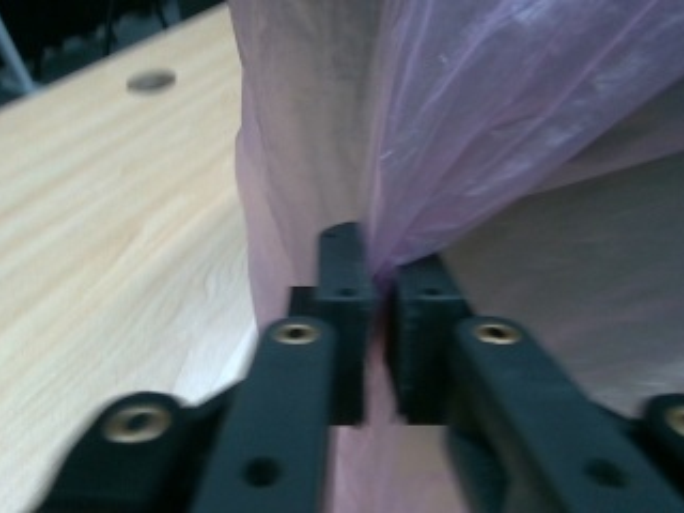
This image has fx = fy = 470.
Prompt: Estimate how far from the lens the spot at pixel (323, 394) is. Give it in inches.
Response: 2.4

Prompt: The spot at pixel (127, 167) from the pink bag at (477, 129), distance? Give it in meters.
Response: 0.334

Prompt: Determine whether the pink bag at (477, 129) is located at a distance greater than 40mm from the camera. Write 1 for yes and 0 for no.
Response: 1

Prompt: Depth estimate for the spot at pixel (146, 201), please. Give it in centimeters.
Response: 32.7

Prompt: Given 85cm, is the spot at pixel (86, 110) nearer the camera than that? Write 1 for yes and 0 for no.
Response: 1

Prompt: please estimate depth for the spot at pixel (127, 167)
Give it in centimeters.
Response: 35.9

